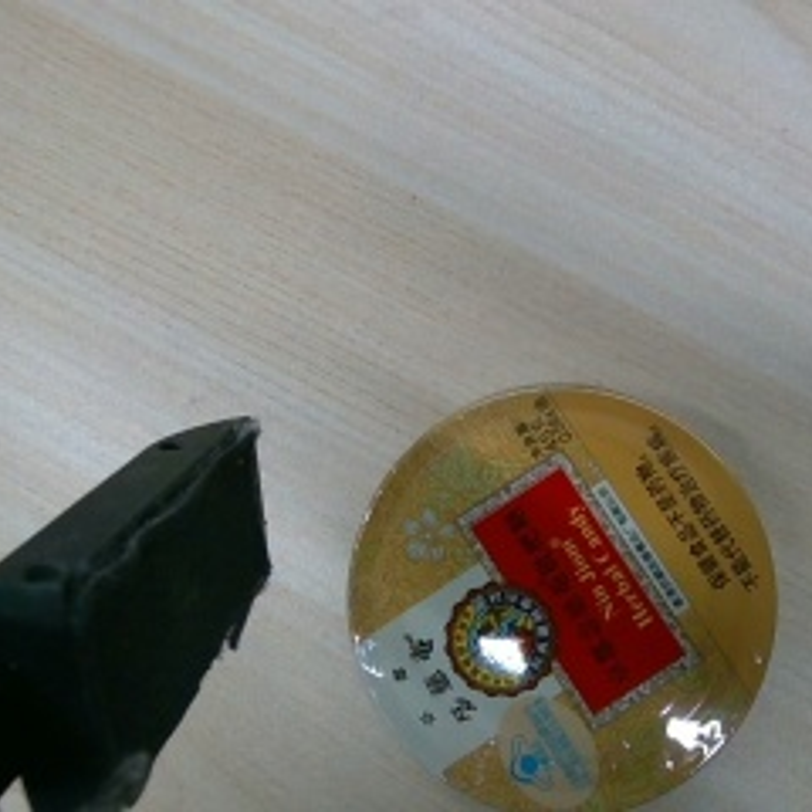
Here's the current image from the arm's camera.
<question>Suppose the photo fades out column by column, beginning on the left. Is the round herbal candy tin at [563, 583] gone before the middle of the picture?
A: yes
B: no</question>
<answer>B</answer>
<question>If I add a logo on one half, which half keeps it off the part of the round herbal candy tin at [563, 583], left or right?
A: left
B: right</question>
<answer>A</answer>
